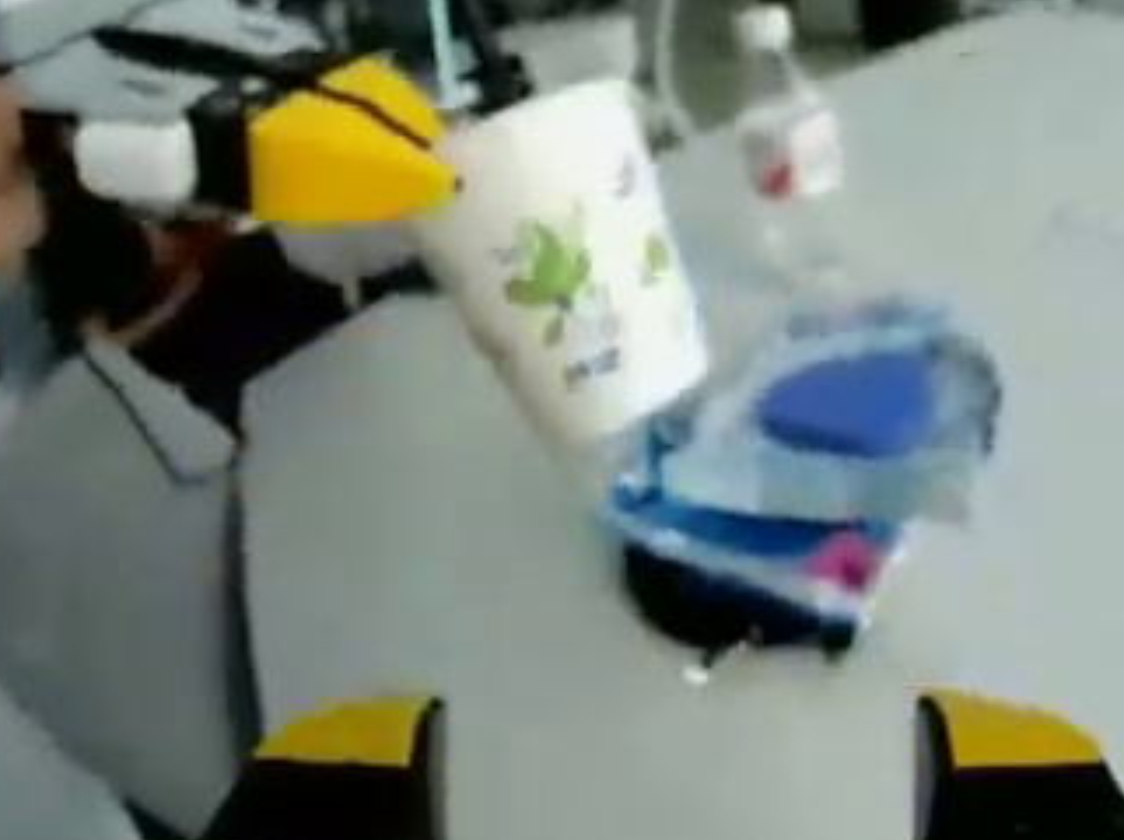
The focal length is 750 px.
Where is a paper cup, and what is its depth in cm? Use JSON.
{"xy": [547, 250], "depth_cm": 16.9}
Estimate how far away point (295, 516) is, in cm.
44.2
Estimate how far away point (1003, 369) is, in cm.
35.3
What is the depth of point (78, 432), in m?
0.41
